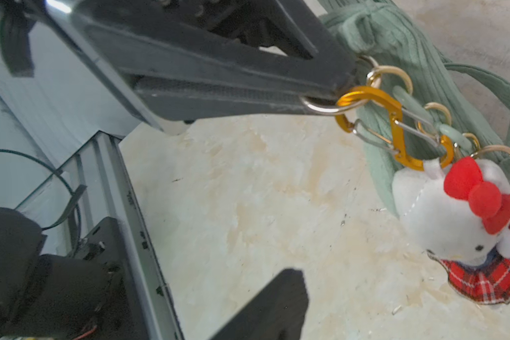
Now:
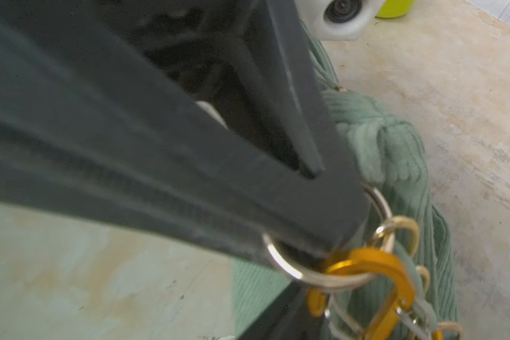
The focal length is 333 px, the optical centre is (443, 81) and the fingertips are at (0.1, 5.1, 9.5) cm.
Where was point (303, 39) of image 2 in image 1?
out of view
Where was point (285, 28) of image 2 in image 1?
out of view
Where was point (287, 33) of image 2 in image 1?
out of view
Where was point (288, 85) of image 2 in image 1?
[284, 12]
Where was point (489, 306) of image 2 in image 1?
out of view
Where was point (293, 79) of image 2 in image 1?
[285, 7]
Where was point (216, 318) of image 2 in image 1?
[375, 198]
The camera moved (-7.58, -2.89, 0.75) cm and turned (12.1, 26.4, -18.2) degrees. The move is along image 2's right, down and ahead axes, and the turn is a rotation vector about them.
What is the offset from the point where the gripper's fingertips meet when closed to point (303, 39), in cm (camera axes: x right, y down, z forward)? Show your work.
In image 1: out of view, so can't triangulate
Estimated depth ≈ 8.6 cm
Right of the camera = (x − centre x) × depth ÷ focal length = (303 − 443) × 8.6 ÷ 333 = -3.6 cm
Down from the camera = (y − centre y) × depth ÷ focal length = (39 − 81) × 8.6 ÷ 333 = -1.1 cm
From the fingertips = (right, down, depth) − fingertips = (-3.6, -1.1, 8.6) − (0.1, 5.1, 9.5) = (-3.7, -6.2, -0.9) cm
Between the fingers? no
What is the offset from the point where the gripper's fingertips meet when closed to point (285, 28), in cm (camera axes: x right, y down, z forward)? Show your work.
In image 1: out of view, so can't triangulate
Estimated depth ≈ 8.4 cm
Right of the camera = (x − centre x) × depth ÷ focal length = (285 − 443) × 8.4 ÷ 333 = -4.0 cm
Down from the camera = (y − centre y) × depth ÷ focal length = (28 − 81) × 8.4 ÷ 333 = -1.3 cm
From the fingertips = (right, down, depth) − fingertips = (-4.0, -1.3, 8.4) − (0.1, 5.1, 9.5) = (-4.1, -6.4, -1.1) cm
Between the fingers? no
